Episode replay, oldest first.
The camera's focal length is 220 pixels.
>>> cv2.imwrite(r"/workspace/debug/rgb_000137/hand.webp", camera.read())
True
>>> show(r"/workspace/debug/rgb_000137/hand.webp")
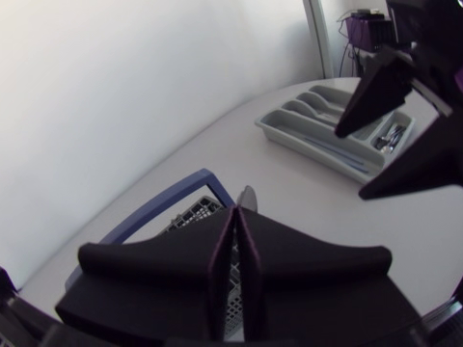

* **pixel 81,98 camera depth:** 0.47 metres
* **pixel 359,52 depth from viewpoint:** 0.98 metres
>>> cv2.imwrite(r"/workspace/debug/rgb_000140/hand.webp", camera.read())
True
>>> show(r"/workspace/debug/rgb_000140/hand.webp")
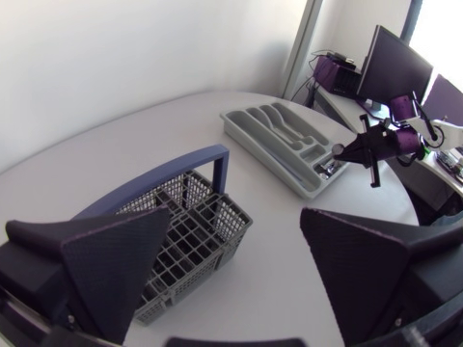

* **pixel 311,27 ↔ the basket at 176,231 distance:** 0.94 metres
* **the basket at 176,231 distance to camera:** 0.27 metres
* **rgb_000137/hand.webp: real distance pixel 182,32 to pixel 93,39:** 0.30 metres
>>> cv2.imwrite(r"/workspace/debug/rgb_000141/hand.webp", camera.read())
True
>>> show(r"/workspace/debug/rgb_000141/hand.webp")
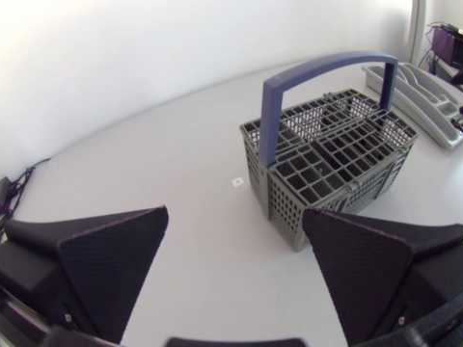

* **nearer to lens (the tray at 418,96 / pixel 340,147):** pixel 340,147
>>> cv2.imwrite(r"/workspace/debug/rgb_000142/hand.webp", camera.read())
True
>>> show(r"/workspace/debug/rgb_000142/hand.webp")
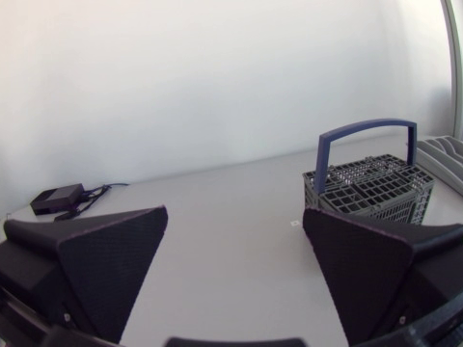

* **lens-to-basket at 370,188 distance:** 0.29 metres
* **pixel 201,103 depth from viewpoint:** 0.70 metres
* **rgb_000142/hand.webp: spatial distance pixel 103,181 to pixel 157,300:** 0.63 metres
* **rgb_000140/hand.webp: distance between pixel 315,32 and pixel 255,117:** 1.31 metres
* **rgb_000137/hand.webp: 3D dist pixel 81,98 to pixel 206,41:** 0.46 metres
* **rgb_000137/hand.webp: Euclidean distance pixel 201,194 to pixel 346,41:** 1.45 metres
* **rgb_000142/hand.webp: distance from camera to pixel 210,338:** 0.24 metres
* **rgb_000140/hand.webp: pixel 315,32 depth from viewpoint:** 1.41 metres
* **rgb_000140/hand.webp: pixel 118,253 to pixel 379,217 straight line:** 0.66 metres
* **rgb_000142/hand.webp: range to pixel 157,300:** 0.30 metres
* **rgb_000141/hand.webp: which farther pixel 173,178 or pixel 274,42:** pixel 274,42
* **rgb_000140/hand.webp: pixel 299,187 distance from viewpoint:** 0.50 metres
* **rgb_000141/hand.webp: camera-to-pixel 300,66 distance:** 0.17 metres
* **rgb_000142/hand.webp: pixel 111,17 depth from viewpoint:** 0.53 metres
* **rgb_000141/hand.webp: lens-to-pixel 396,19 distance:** 0.73 metres
